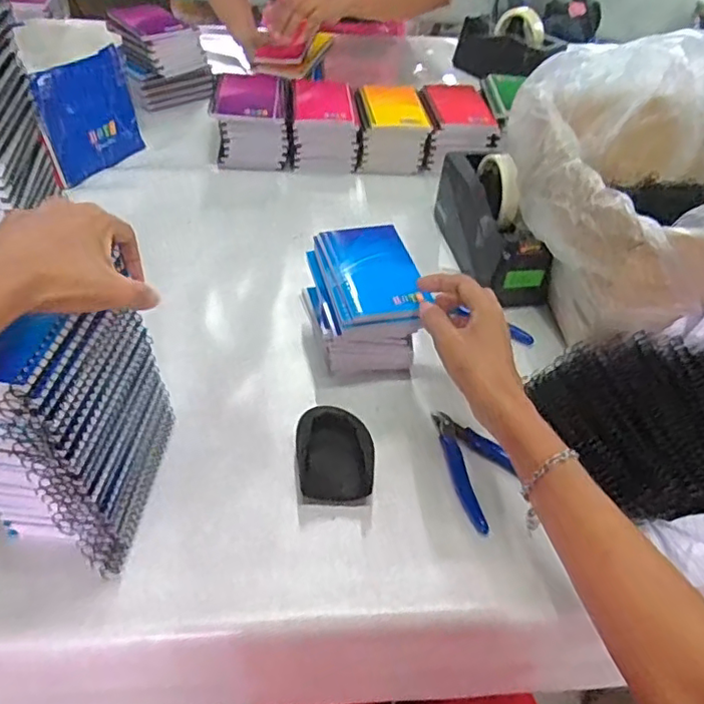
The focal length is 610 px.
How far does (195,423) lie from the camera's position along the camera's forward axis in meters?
0.546

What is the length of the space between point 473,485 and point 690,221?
11.76 inches

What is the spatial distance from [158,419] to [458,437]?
10.32 inches

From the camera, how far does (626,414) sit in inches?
20.58

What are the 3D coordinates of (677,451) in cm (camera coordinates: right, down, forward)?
(26.9, 8.2, 50.2)

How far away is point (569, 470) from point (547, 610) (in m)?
0.124

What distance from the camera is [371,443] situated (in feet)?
1.723

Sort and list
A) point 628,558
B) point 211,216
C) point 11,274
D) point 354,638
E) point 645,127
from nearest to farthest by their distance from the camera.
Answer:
point 11,274
point 628,558
point 354,638
point 645,127
point 211,216

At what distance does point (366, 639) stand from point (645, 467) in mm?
261

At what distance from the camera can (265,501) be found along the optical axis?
0.497 m

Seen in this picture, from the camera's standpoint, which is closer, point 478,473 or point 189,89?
point 478,473

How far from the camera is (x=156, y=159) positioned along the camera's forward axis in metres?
0.827

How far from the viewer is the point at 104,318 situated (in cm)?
39.5

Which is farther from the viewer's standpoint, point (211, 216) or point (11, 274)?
point (211, 216)

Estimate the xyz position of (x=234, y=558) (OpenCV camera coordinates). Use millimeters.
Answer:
(-89, 156, 460)

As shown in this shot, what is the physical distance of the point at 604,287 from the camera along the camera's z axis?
0.565 meters

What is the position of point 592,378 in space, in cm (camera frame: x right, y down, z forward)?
(21.7, 2.4, 54.9)

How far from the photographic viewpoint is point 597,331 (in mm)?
599

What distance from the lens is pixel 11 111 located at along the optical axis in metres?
0.515

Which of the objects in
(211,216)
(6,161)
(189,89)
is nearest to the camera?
(6,161)

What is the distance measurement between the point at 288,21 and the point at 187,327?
18.52 inches

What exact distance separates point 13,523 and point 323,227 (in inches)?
19.07
